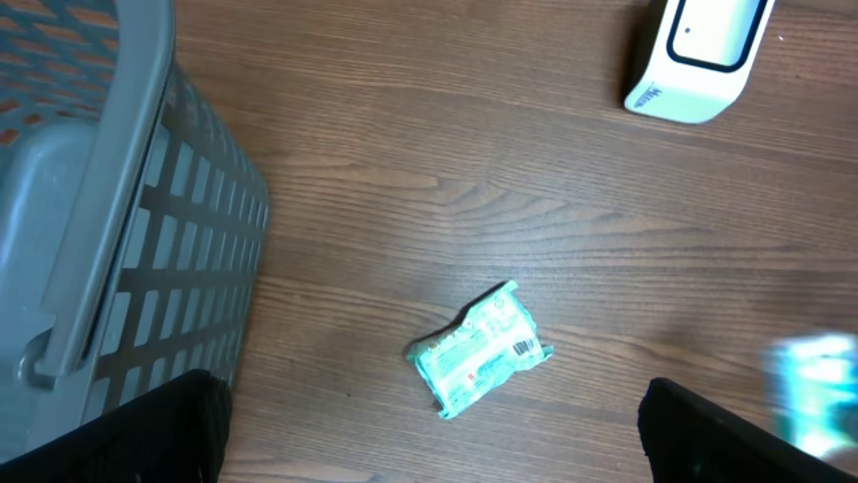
forward distance from the jaw tips along the tool axis to the teal packet at (465, 360) = 22.8 cm
forward distance from the jaw tips along the tool axis to the grey basket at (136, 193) = 7.2 cm
planar gripper move to the grey basket = Left by 10.3 cm, up by 2.1 cm
the teal packet at (465, 360) sideways correction = Right by 3.0 cm
